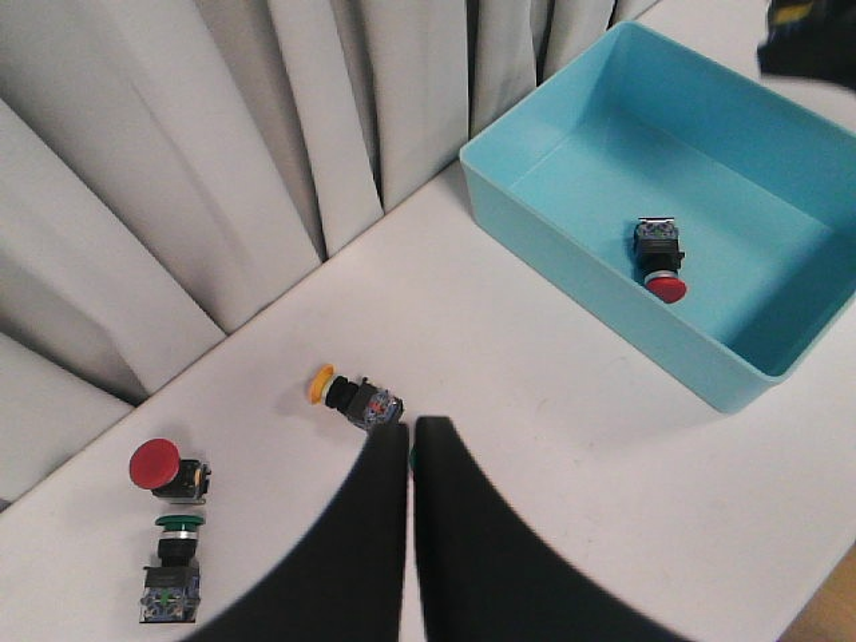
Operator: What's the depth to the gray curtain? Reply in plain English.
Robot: It's about 17.4 inches away.
